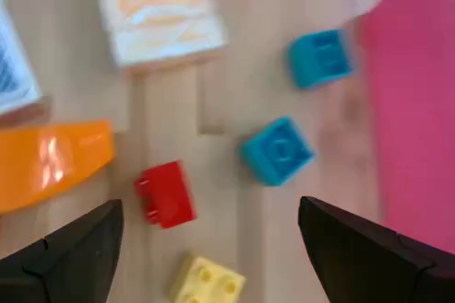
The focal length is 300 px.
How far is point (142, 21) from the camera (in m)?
0.170
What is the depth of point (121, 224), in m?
0.105
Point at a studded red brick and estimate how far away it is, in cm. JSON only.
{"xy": [165, 194], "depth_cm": 16.0}
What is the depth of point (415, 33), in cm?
23.1
